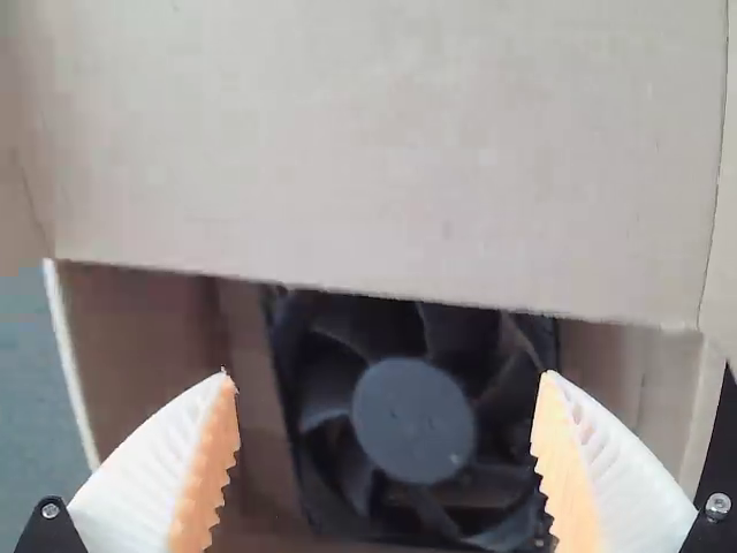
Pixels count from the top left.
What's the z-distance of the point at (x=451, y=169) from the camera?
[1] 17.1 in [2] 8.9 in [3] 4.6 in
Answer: [3]
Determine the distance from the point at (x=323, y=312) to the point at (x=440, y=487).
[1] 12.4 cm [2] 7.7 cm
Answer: [2]
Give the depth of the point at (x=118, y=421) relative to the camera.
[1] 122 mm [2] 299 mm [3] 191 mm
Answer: [3]
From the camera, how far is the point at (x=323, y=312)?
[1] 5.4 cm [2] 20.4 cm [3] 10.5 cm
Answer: [2]
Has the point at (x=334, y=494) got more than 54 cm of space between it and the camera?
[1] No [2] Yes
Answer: [1]
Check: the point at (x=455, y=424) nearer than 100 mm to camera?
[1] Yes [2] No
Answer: [2]
